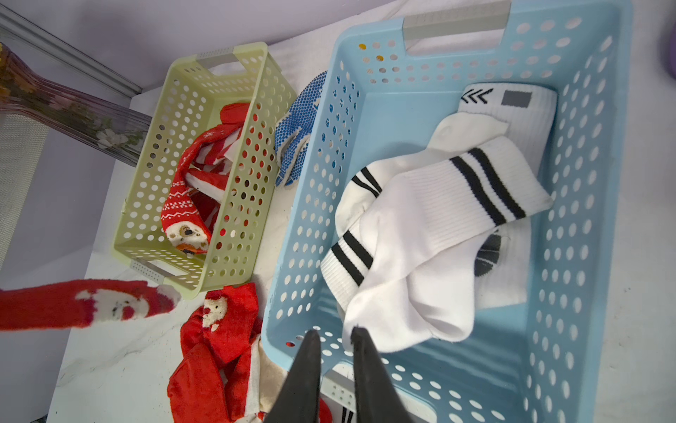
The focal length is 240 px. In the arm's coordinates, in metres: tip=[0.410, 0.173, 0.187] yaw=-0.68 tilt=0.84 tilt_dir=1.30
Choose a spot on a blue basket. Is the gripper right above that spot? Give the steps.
Blue basket: pixel (293, 219)
Spot straight below the gripper: (388, 313)
Gap right in the image ~ -0.077 m
Gap up in the image ~ 0.071 m
Image right, in the arm's axes = (cos(yaw), sin(yaw)) = (cos(-0.68), sin(-0.68)) = (0.778, -0.629)
Image up, in the arm's axes = (-sin(yaw), cos(yaw)) = (0.629, 0.778)
Move = gap right * image right + gap up * image up = -0.077 * (0.778, -0.629) + 0.071 * (0.629, 0.778) = (-0.015, 0.104) m
Target = tip + move = (0.410, 0.173) + (-0.015, 0.104) = (0.395, 0.277) m
Distance to move = sqrt((-0.015)**2 + 0.104**2) = 0.105 m
Lined up (within 0.02 m)? 0.105 >= 0.02, so no
